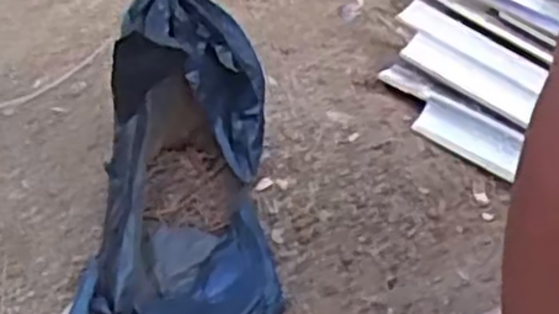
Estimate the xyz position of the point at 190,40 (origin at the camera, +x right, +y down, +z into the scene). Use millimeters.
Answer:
(-66, -86, 600)

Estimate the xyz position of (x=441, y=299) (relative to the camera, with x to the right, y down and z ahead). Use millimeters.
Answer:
(120, 106, 615)

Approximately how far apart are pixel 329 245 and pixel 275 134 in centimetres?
13.3

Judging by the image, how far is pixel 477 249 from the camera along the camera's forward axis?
0.654 meters

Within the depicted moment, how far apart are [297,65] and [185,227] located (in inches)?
9.78

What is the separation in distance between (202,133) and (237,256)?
15.7 cm

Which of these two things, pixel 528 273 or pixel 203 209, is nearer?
pixel 528 273

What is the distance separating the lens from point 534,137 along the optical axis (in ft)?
1.115

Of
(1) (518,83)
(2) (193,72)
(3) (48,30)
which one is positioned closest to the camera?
(2) (193,72)

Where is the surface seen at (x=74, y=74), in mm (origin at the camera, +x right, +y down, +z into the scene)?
(-211, -85, 832)

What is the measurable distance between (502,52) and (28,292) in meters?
0.474

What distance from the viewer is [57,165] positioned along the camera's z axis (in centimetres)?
73.1

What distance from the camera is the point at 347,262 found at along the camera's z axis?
2.126 feet

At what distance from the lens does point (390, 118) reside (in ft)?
2.515

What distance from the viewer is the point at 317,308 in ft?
2.044

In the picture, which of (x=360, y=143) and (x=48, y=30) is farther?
(x=48, y=30)

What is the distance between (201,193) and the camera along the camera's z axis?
67.5 cm

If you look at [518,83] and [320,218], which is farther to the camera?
[518,83]

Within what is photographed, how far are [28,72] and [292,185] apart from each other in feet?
1.063

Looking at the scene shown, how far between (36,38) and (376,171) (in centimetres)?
41.1

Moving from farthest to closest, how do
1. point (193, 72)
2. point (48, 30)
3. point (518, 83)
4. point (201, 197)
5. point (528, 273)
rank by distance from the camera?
point (48, 30) > point (518, 83) > point (201, 197) > point (193, 72) > point (528, 273)

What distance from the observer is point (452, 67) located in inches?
30.34

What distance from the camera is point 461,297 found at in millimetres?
616
